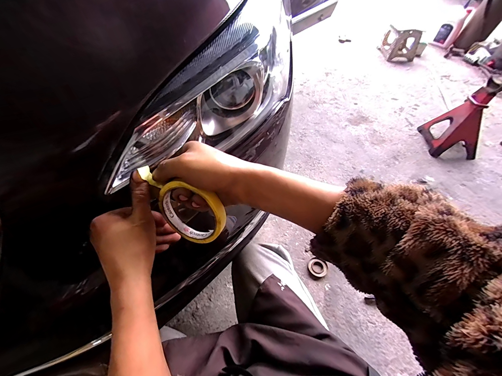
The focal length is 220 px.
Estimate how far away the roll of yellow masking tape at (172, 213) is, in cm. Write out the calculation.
Endpoints: (139, 175), (225, 211)
Real size: about 12.1 cm
Size in the image = sqrt((225 - 139)^2 + (211 - 175)^2) = 93 px
Distance from the camera = focal length * real size / size in the image = 220 * 12.1 / 93 = 28.6 cm
